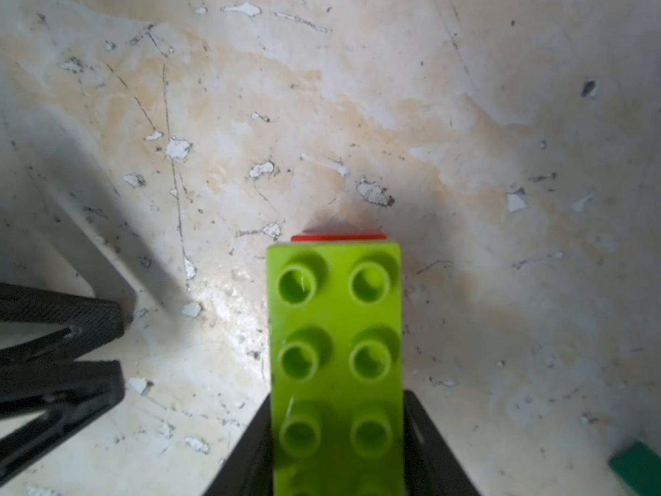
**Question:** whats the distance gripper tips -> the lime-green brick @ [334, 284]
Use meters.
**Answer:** Roughly 0.046 meters.

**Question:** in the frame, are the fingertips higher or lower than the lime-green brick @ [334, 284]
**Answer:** Lower.

